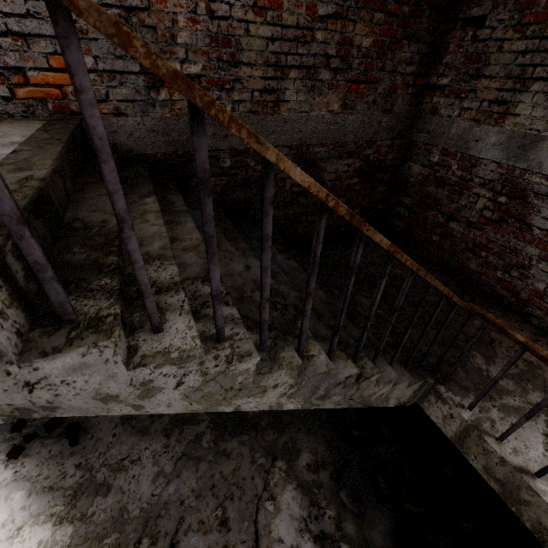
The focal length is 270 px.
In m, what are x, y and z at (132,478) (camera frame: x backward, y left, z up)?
(-3.19, 1.65, -2.38)

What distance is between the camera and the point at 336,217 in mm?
4047

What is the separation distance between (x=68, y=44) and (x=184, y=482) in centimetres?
396

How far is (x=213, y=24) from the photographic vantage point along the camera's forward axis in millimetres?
2270

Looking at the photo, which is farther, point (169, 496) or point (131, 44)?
point (169, 496)

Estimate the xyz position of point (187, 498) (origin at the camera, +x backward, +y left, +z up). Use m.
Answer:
(-3.06, 0.96, -2.51)

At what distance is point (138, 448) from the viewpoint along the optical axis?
344cm

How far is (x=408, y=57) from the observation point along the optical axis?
3.13 meters

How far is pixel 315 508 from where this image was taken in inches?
120

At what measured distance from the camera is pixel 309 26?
2.56 metres

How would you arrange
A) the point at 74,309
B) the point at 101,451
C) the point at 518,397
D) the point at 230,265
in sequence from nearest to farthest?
1. the point at 74,309
2. the point at 230,265
3. the point at 518,397
4. the point at 101,451

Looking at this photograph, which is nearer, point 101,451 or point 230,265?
point 230,265

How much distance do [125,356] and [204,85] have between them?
8.42 feet

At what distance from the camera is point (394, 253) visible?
1173 millimetres

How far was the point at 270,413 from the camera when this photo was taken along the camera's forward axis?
12.7 feet

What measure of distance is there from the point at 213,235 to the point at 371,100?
3.38m

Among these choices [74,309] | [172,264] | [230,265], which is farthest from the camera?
[230,265]

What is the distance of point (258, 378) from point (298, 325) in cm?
50

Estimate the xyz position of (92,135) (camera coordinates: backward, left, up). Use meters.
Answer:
(-0.56, 0.37, 0.28)

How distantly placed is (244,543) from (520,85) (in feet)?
17.2

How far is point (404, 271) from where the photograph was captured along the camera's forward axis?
144 inches

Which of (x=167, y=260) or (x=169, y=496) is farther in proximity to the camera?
(x=169, y=496)

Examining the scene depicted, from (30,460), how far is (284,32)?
5436 millimetres
